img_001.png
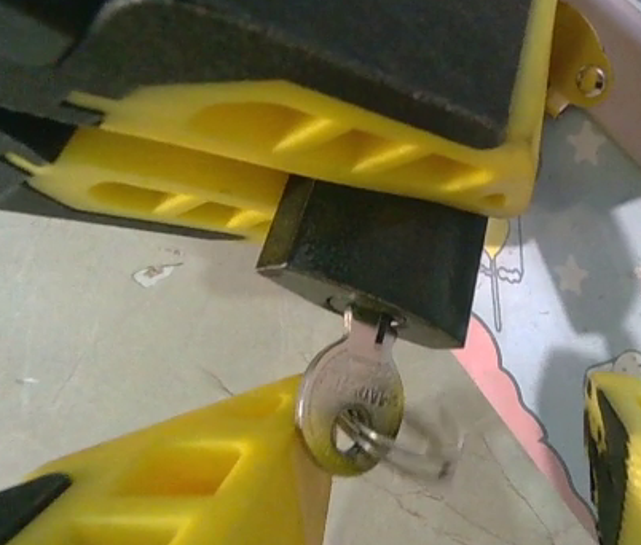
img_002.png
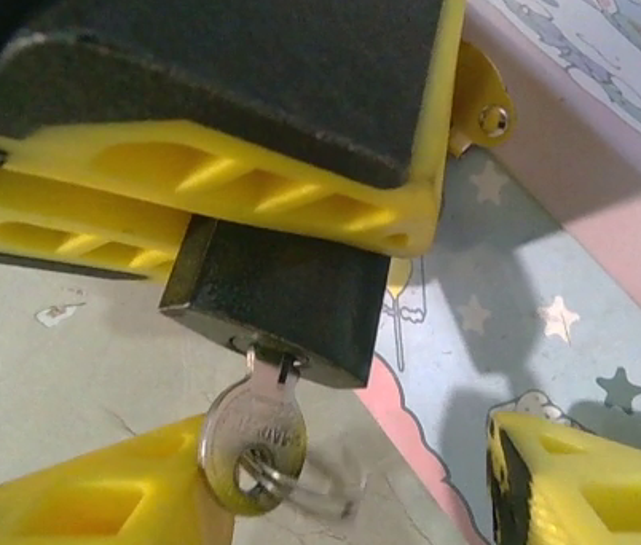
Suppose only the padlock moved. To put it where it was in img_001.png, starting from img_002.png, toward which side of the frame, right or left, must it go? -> right
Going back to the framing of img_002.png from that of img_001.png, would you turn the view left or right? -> right
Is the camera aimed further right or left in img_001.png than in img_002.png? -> left
